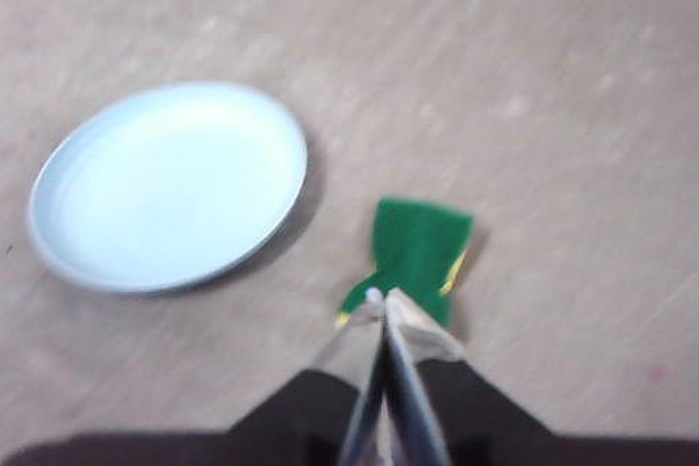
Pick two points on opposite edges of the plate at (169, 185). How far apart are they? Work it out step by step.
Actual size ≈ 20.4 cm
Edges: (30, 234), (304, 143)
Size in pixels = √((304 - 30)² + (234 - 143)²) = 289 px
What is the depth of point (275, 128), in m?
0.518
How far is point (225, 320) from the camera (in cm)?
42.2
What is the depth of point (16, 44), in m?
0.641
